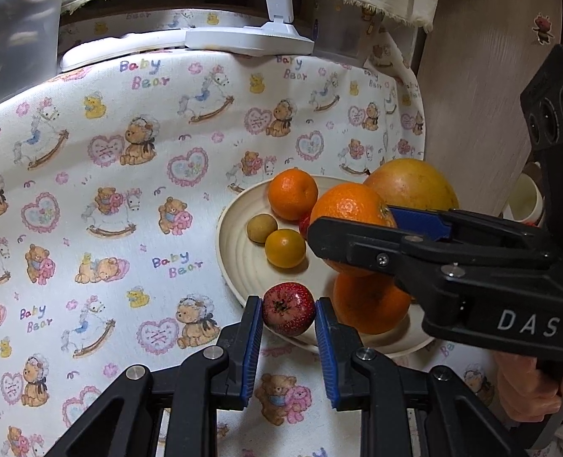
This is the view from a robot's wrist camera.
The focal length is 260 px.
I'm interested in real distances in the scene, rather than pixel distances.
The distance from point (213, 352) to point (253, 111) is 19.7 centimeters.
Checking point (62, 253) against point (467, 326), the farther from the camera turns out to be point (62, 253).
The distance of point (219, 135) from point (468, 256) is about 19.7 centimeters.
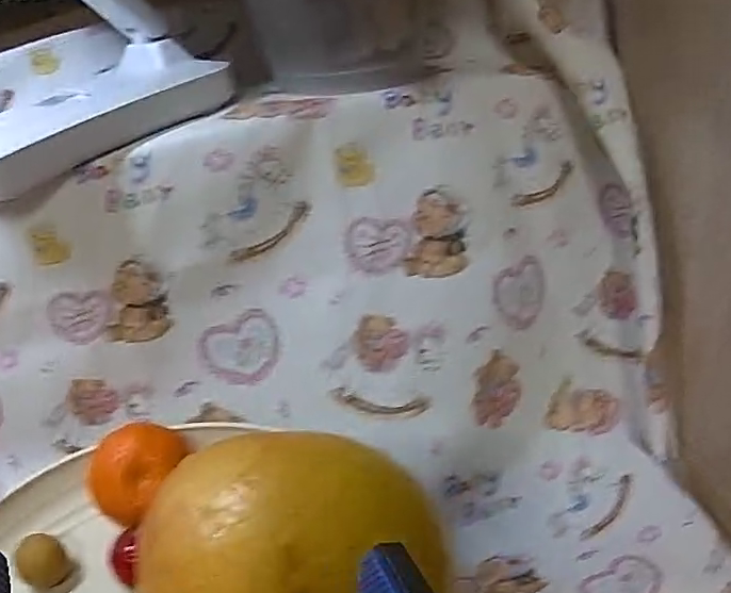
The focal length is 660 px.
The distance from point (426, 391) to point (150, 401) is 12.3 centimeters.
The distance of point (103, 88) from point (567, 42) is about 20.3 centimeters.
